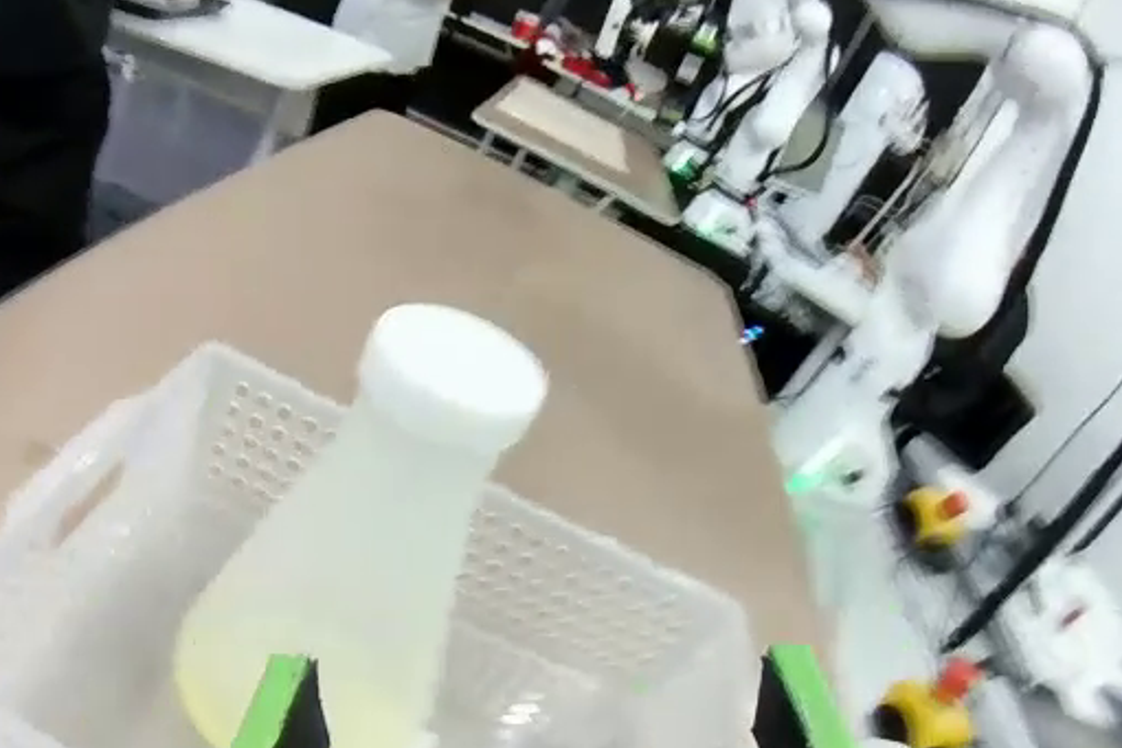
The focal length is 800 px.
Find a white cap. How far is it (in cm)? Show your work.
Pixel: (446, 374)
Edges: (369, 336), (532, 418)
Span in the image = √((532 - 369)² + (418 - 336)²) = 182 px
True span ≈ 5.0 cm
Depth = focal length · true span / span in the image = 800 · 5.0 / 182 = 22.0 cm
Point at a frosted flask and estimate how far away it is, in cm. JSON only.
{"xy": [343, 575], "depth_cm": 23.5}
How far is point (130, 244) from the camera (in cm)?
49.7
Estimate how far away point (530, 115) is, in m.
2.242
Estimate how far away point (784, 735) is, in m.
0.121
